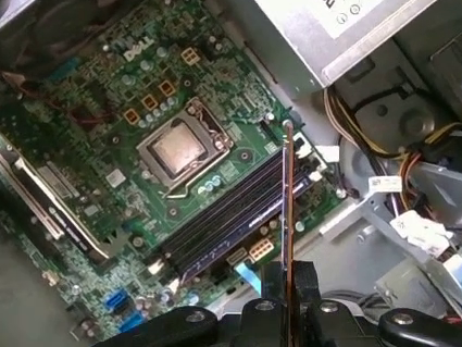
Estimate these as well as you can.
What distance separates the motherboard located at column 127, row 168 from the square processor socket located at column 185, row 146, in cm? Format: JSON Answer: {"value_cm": 5.2}
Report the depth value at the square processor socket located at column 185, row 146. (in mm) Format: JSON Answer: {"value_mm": 348}
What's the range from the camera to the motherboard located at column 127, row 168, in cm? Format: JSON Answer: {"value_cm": 35.3}
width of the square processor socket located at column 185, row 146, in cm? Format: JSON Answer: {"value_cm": 6.6}
